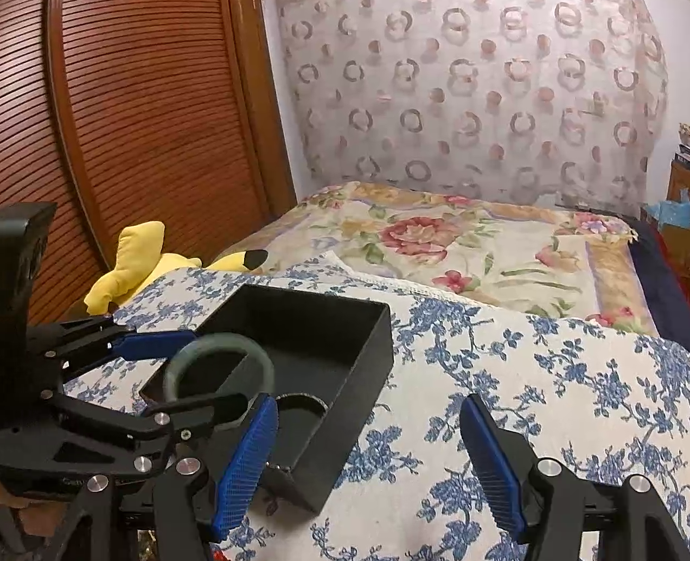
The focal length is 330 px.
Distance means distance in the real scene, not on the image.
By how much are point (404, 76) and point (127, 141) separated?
1544 mm

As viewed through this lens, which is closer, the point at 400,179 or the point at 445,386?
the point at 445,386

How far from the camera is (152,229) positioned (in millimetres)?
633

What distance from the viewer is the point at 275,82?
1.923 m

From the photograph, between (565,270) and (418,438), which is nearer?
(418,438)

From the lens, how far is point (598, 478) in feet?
0.424

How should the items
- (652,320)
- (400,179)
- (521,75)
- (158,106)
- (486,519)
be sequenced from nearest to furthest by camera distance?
(486,519) → (652,320) → (158,106) → (521,75) → (400,179)

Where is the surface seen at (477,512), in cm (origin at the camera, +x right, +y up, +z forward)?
(7.1, -12.5, 13.8)

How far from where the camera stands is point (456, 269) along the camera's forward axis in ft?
2.824

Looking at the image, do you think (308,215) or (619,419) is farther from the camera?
(308,215)

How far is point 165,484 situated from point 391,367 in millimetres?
196

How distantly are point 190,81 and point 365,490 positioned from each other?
1228mm

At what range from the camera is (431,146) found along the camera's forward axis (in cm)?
185.5

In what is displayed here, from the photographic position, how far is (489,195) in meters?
1.859

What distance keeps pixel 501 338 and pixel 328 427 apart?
0.546ft

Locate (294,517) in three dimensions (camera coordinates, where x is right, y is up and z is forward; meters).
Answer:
(-0.032, -0.134, 0.155)

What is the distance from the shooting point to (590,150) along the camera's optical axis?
1390 millimetres

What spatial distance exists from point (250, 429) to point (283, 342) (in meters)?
0.188

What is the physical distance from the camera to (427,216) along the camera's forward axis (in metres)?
1.183

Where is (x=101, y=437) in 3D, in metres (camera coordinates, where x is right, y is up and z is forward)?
(-0.099, -0.058, 0.096)

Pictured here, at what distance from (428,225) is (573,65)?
1.353 meters

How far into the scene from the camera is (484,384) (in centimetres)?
21.2

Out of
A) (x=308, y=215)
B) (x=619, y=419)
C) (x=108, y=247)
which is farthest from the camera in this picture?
(x=308, y=215)
